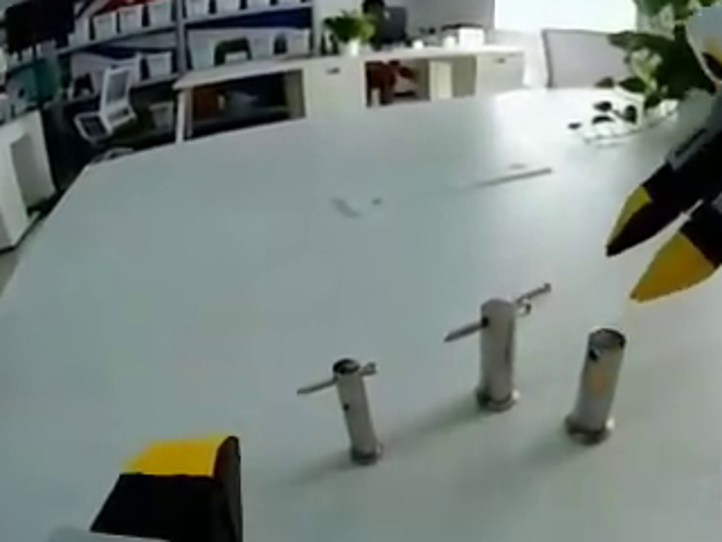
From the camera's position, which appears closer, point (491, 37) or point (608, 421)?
point (608, 421)

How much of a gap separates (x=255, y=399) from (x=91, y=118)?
4469 millimetres

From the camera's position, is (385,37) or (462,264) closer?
(462,264)

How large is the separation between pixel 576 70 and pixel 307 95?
5.680 feet

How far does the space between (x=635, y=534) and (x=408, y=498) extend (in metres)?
0.110

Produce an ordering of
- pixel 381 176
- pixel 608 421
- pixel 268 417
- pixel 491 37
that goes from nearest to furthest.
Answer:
pixel 608 421
pixel 268 417
pixel 381 176
pixel 491 37

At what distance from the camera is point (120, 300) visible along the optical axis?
413 millimetres

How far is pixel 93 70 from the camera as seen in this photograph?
4.221m

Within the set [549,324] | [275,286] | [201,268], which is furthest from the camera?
[201,268]

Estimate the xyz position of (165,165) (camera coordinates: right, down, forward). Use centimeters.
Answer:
(-37.4, -18.5, 82.6)

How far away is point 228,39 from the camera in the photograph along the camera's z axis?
14.922 ft

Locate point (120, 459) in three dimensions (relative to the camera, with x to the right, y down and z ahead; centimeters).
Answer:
(-15.3, 11.4, 24.9)

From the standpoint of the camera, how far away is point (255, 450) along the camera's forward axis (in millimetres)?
254

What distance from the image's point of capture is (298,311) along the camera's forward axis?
1.225ft

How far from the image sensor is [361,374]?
0.213m

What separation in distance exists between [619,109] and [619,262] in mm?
495

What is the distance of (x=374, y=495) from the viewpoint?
0.220 m

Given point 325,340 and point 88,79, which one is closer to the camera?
point 325,340

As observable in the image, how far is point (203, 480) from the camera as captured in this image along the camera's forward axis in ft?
0.290

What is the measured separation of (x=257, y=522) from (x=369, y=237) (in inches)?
12.46

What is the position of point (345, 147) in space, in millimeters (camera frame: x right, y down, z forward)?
(-31, -210, 800)

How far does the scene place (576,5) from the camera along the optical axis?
9.784 feet

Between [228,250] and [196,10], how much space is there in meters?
4.919
